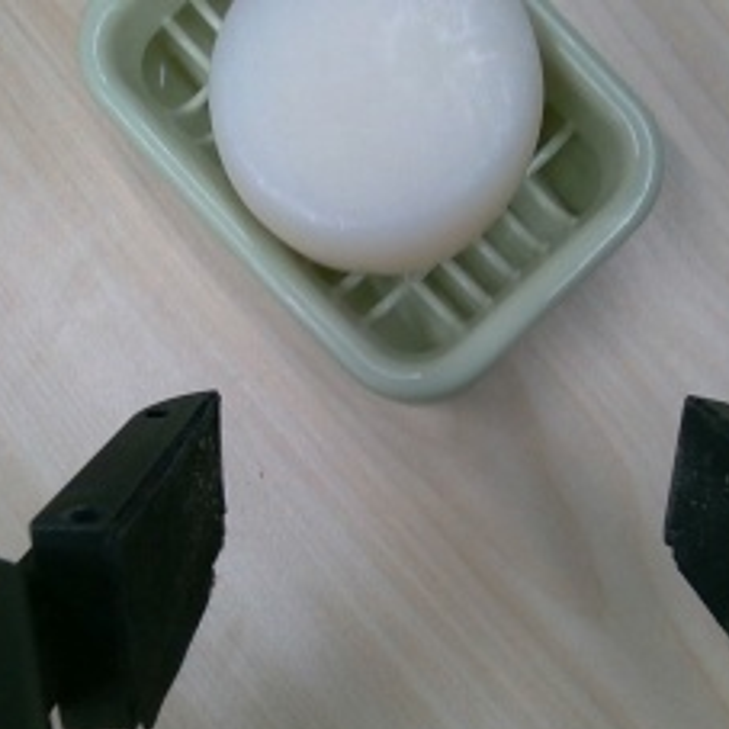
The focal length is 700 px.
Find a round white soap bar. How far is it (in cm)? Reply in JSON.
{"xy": [377, 94], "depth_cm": 12.5}
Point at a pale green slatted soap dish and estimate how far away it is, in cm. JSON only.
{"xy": [422, 329], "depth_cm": 16.6}
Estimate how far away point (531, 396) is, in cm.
18.0
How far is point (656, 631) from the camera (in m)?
0.178
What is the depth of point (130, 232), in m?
0.188
